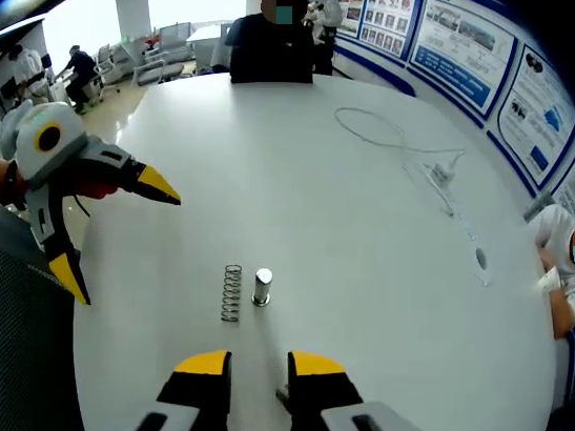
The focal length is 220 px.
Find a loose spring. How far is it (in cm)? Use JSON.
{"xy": [232, 293], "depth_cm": 20.1}
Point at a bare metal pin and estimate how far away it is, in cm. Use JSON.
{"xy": [261, 285], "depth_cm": 15.2}
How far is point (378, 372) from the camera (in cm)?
16.6
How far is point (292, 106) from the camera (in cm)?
38.9
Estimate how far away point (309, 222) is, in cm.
24.5
